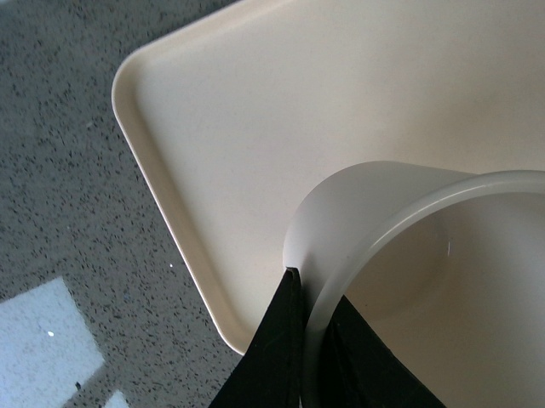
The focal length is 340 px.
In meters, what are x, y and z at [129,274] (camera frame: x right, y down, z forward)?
(-0.097, 0.044, 0.230)

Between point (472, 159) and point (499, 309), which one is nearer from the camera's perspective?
point (499, 309)

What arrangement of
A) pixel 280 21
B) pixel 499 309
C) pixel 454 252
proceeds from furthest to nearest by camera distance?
pixel 280 21
pixel 454 252
pixel 499 309

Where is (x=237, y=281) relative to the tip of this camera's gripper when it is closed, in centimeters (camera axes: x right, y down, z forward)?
(-3.2, 2.8, 12.8)

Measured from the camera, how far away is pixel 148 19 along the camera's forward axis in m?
0.224

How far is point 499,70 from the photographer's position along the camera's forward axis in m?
0.223

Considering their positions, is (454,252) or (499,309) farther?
(454,252)

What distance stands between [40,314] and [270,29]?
24.8 cm

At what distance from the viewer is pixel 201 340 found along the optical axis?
0.760 ft

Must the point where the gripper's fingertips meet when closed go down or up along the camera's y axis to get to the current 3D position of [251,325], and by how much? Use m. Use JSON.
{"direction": "down", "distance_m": 0.057}

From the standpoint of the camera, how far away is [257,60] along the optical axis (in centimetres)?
22.5

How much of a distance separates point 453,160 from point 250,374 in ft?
0.710

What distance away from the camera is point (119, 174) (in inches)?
8.97

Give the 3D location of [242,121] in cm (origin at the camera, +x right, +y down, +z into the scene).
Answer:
(-2.0, -5.9, 22.6)

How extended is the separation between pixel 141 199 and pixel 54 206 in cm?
6.0

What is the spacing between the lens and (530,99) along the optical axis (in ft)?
0.733

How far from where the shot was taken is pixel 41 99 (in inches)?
8.93

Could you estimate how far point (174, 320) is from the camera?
0.231 meters

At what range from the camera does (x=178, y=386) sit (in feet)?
0.764

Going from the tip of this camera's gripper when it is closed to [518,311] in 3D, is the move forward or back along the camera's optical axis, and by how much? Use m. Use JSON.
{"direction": "forward", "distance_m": 0.025}

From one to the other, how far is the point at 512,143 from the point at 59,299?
0.325 metres

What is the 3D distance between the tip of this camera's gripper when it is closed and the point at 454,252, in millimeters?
95

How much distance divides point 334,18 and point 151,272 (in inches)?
8.25

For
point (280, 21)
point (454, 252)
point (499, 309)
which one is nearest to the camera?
point (499, 309)

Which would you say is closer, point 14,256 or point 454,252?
point 454,252

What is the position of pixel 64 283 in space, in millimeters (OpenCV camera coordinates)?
(-142, 51, 230)

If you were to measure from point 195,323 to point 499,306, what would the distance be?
0.177 meters
